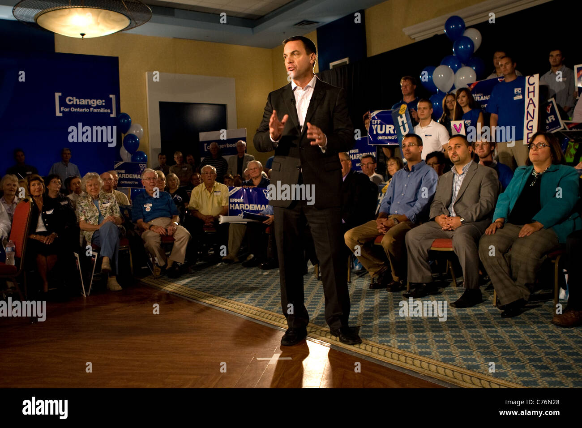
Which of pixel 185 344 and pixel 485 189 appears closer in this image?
pixel 185 344

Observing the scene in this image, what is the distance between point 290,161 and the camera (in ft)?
9.23

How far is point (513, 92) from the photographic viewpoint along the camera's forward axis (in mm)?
5176

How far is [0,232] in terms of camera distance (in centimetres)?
463

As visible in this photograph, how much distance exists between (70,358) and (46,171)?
308 inches

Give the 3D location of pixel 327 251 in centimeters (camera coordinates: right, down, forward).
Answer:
(21, 22, 286)

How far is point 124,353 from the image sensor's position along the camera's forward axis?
9.88ft

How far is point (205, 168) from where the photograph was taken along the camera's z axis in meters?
6.34

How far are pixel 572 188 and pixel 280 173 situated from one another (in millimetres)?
2195

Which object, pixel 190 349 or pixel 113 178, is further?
pixel 113 178

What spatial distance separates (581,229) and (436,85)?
3586 millimetres

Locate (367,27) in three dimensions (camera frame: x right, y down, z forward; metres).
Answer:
(1.55, -3.76, 9.92)

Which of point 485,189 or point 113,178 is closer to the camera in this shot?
point 485,189

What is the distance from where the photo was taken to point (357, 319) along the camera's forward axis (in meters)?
3.58

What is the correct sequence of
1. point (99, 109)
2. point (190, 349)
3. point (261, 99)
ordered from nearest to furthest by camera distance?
point (190, 349) → point (99, 109) → point (261, 99)

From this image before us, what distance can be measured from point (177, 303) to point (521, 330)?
2765 mm

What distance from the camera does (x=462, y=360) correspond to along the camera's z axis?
2660 mm

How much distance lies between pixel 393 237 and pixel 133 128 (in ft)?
24.9

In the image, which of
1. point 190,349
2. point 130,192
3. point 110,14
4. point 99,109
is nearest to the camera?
point 190,349

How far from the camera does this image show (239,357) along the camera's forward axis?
9.38 ft

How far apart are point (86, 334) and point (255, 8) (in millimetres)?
8710

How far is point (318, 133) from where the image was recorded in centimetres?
250

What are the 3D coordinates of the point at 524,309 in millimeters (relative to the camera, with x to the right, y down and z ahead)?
(1714, 703, 3609)
